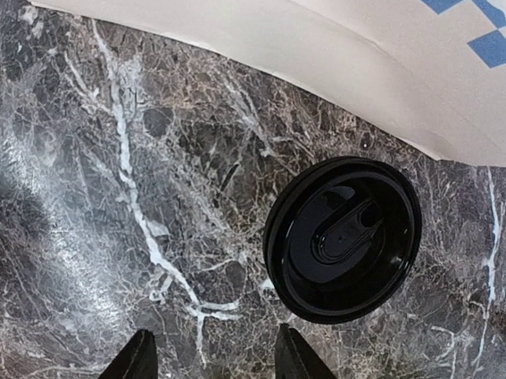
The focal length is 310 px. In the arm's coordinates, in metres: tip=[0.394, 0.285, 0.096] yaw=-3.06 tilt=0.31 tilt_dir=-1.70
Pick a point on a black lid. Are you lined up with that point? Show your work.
Black lid: at (342, 238)
Where the gripper would land: (207, 260)
Offset right in the image ≈ 0.073 m
Offset up in the image ≈ 0.014 m
Image right, in the arm's axes = (cos(yaw), sin(yaw)) = (cos(-3.06), sin(-3.06)) = (-0.997, -0.082)
Image up, in the arm's axes = (-sin(yaw), cos(yaw)) = (0.082, -0.997)
Move = offset right × image right + offset up × image up = 0.073 × (-0.997, -0.082) + 0.014 × (0.082, -0.997) = (-0.072, -0.020) m
Goal = tip + move = (0.394, 0.285) + (-0.072, -0.020) = (0.322, 0.265) m
Distance to move = √((-0.072)² + (-0.020)²) = 0.075 m
Lined up (within 0.02 m)? 0.075 ≥ 0.02, so no
